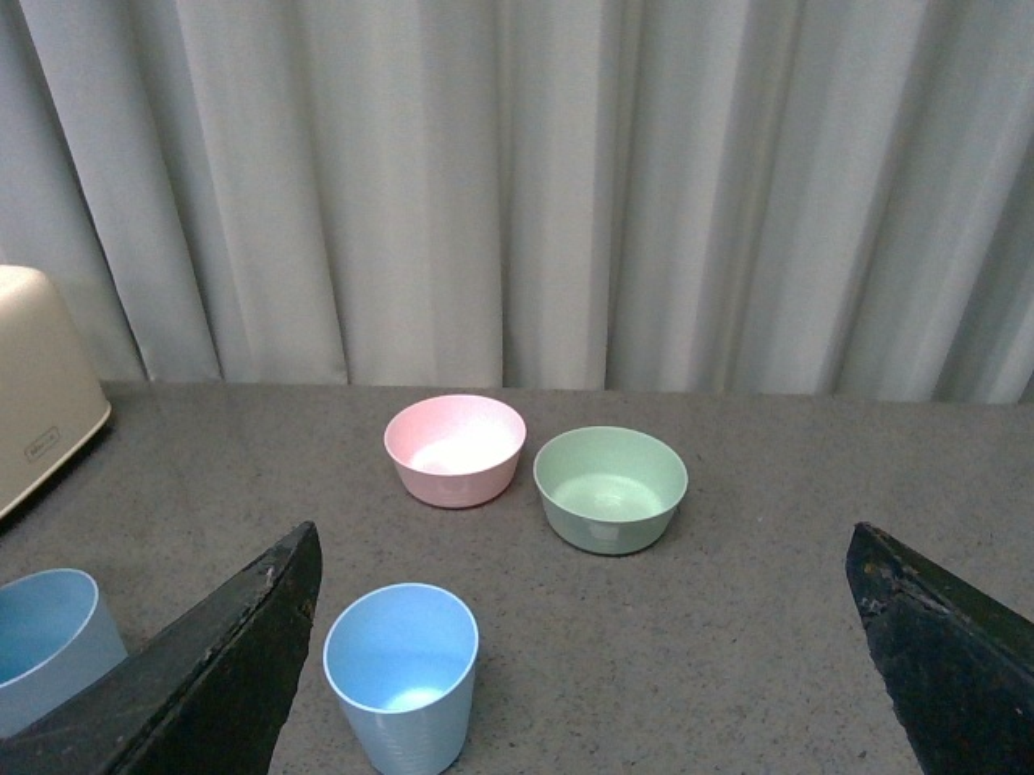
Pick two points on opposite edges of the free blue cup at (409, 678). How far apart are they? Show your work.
Physical size ≈ 7.3 cm
Edges: (327, 678), (474, 678)
Size in the image = 474 − 327 = 147 px
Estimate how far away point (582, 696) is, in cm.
38.5
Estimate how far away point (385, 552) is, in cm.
49.0
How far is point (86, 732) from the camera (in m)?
0.060
